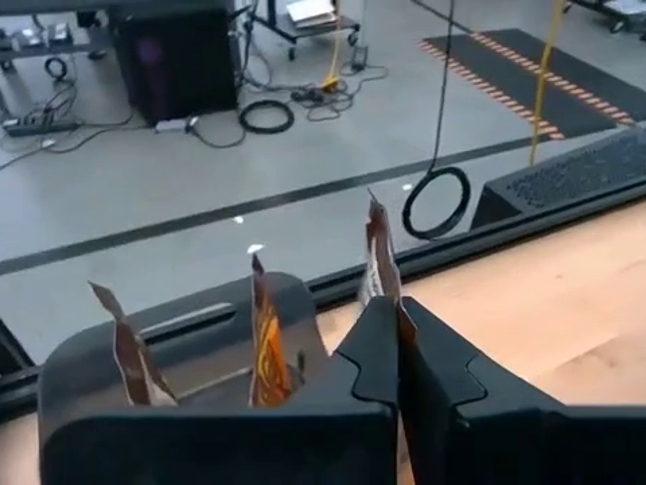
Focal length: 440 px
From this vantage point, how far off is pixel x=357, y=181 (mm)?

1863mm

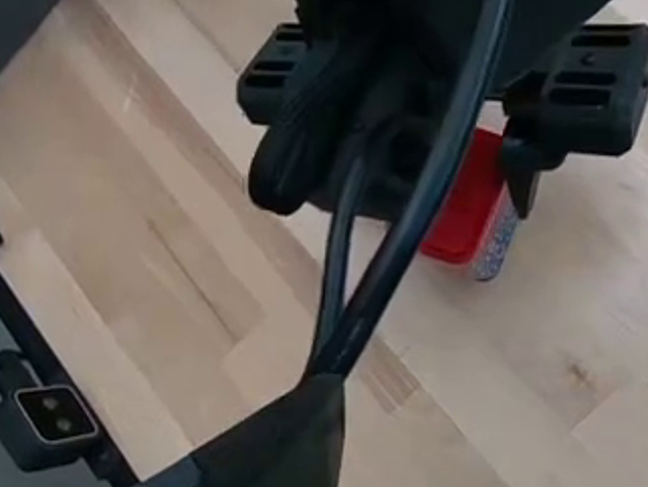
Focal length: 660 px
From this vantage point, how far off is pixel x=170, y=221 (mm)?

471mm

